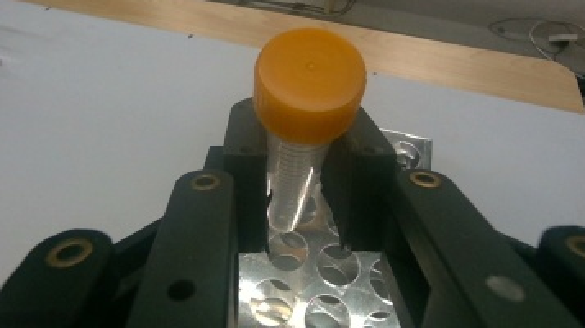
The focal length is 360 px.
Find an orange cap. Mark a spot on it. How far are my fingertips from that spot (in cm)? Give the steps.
Where the fingertips would meet: pixel (296, 151), depth ≈ 11.2 cm
Orange cap: pixel (310, 66), depth ≈ 6.3 cm
Forward = object depth - fingertip depth = 6.3 - 11.2 = -4.9 cm
Right of the fingertips ≈ -0.1 cm
Down from the fingertips ≈ -1.8 cm
Straight-line distance = √(forward² + right² + down²) = √((-4.9)² + (-0.1)² + (-1.8)²) = 5.2 cm
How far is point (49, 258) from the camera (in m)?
0.06
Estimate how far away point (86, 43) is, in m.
0.39
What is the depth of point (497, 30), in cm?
152.7
